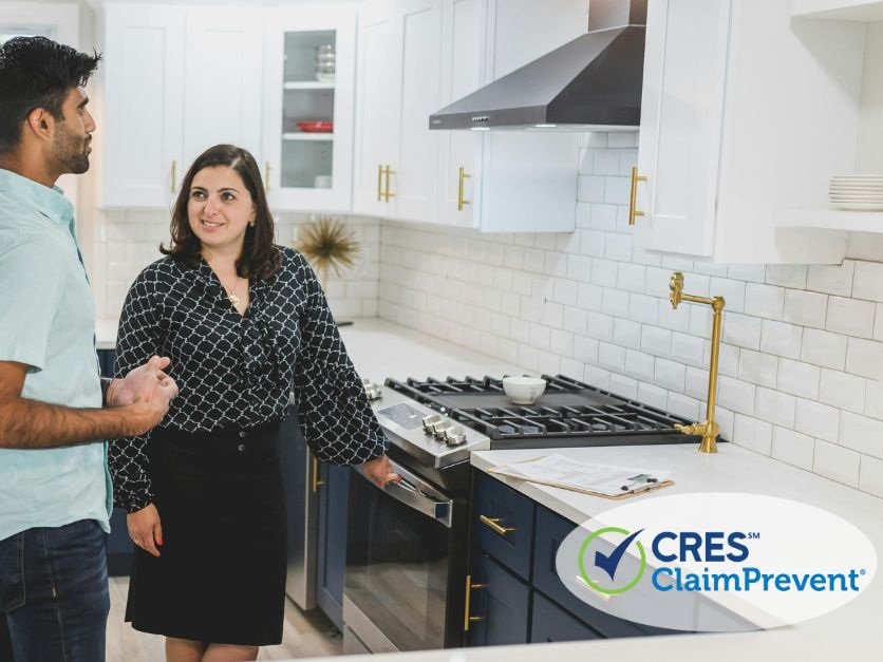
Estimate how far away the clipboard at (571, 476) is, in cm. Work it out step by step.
Edges: (492, 469), (673, 483)
Real size: about 36.9 cm
Size in pixels = sqrt((673 - 492)^2 + (483 - 469)^2) = 182 px
Focal length: about 1220 px
Depth = focal length * real size / size in pixels = 1220 * 36.9 / 182 = 247.4 cm
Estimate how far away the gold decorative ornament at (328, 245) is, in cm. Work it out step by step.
Edges: (310, 219), (348, 269)
Real size: about 26.5 cm
Size in pixels = sqrt((348 - 310)^2 + (269 - 219)^2) = 63 px
Depth = focal length * real size / size in pixels = 1220 * 26.5 / 63 = 513.2 cm
